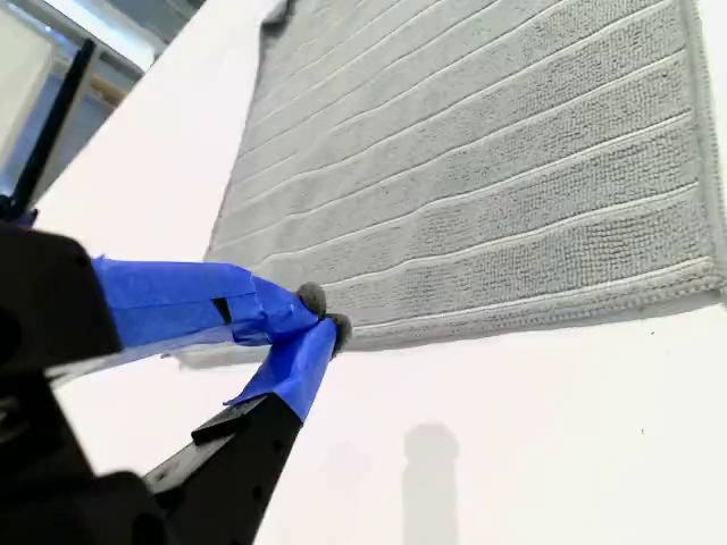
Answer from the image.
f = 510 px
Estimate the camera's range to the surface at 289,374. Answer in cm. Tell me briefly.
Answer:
Roughly 11.2 cm.
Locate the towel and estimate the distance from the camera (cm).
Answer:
476,172, 20.9 cm
